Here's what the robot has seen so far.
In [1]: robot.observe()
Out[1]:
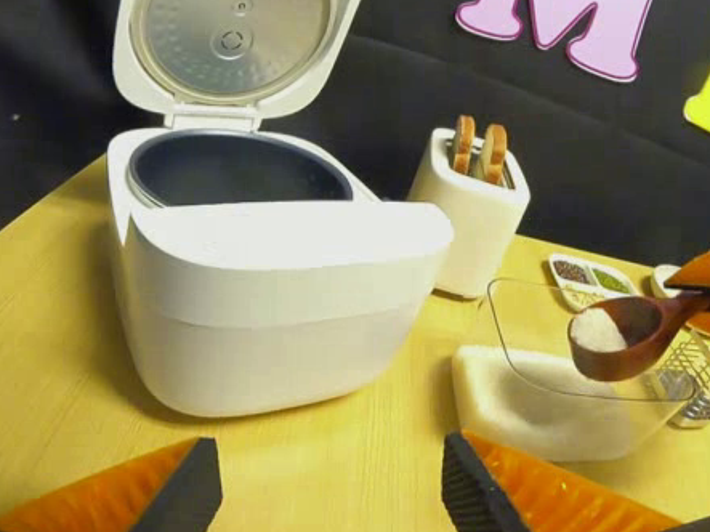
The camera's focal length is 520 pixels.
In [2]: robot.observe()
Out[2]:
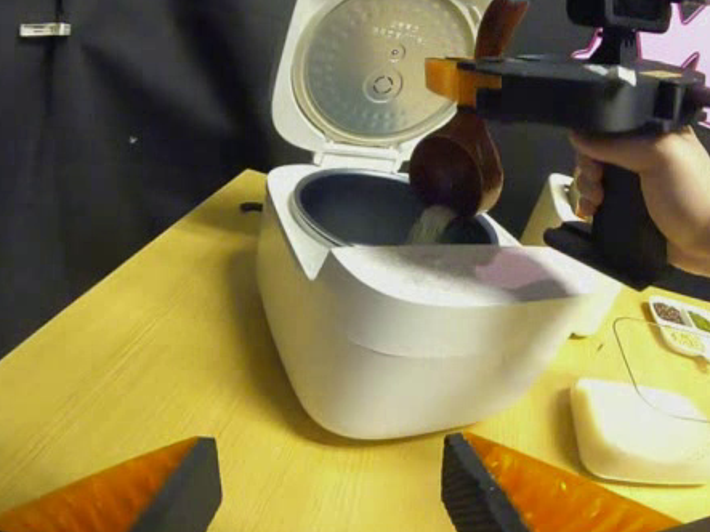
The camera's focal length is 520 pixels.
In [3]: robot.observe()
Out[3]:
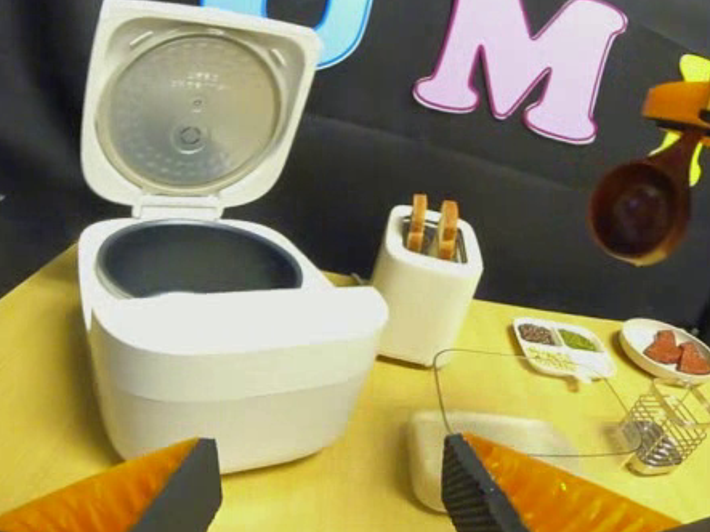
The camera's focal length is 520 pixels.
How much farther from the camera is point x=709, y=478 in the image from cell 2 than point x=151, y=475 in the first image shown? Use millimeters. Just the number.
263
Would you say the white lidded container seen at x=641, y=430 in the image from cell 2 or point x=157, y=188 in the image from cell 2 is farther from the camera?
point x=157, y=188 in the image from cell 2
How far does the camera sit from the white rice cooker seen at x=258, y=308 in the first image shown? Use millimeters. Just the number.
299
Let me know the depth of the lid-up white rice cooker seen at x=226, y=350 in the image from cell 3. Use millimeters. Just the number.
322
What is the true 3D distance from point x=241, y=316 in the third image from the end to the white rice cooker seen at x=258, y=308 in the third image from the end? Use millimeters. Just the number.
12
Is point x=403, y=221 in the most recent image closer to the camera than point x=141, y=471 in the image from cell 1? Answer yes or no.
No
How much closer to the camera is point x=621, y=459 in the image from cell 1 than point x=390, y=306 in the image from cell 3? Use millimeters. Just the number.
192
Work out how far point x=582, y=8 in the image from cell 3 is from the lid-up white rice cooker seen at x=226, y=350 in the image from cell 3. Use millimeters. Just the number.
836
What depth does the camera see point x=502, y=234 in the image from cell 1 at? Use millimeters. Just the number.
571
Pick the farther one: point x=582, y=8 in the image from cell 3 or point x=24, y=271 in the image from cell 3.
point x=24, y=271 in the image from cell 3
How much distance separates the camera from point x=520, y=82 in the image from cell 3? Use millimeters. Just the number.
786
